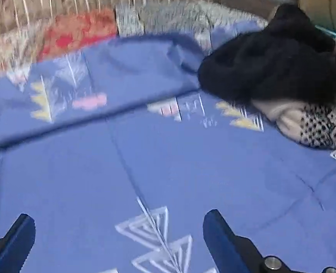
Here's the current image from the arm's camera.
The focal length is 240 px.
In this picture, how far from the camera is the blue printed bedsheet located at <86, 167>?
About 41.4 centimeters
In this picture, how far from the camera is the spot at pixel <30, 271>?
About 24.1 centimeters
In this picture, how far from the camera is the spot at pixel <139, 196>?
About 36.0 centimeters
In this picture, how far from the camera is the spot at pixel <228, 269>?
About 8.3 centimeters
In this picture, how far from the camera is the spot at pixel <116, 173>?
About 40.3 centimeters
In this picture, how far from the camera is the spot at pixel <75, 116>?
About 52.2 centimeters
